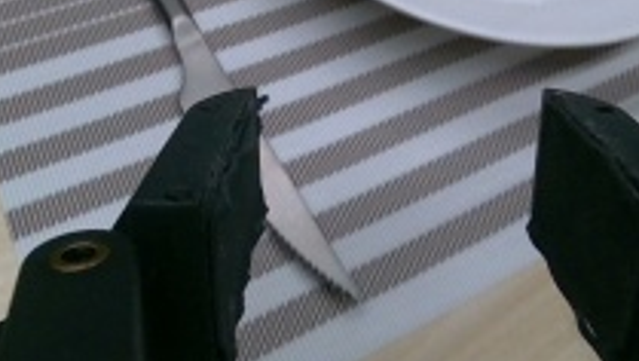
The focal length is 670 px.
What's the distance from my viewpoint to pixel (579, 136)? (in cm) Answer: Around 8.8 cm.
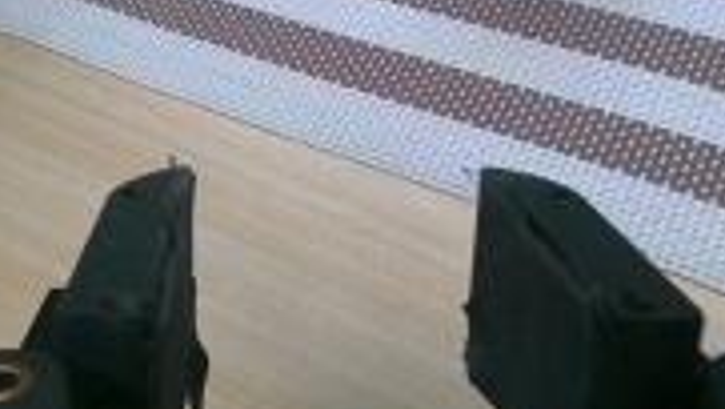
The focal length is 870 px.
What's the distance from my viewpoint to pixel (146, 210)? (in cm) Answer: Around 8.5 cm.
